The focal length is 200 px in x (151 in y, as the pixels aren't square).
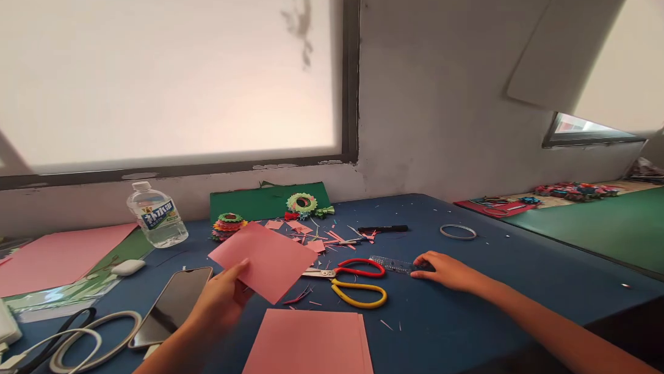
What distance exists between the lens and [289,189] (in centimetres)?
71.0

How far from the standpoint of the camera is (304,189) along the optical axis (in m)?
0.719

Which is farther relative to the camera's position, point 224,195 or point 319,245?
point 224,195

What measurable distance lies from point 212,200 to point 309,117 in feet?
1.639

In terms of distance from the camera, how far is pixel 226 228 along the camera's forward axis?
0.508 metres

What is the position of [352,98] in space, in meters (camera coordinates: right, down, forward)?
(0.068, -0.402, 0.683)

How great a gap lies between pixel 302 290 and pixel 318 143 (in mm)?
585

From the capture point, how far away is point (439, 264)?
36.9 cm

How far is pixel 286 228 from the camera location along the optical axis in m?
0.579

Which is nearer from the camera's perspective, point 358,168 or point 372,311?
point 372,311

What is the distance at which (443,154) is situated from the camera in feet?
3.044

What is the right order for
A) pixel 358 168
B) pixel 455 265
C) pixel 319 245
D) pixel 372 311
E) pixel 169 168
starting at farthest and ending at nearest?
pixel 358 168, pixel 169 168, pixel 319 245, pixel 455 265, pixel 372 311

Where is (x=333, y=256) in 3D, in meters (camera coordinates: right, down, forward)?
(0.003, 0.215, 0.457)

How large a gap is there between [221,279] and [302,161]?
1.813 ft

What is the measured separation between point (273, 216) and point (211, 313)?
0.439m

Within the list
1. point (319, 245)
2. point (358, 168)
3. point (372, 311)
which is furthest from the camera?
point (358, 168)

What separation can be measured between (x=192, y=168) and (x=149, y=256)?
35.6cm

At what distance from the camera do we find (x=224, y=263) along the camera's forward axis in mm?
301

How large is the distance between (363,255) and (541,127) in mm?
1255

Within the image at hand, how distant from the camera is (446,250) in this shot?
49.4cm

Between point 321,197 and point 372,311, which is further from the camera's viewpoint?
point 321,197

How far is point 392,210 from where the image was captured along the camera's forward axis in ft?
2.336

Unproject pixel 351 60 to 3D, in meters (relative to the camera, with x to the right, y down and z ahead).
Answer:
(0.058, -0.519, 0.623)
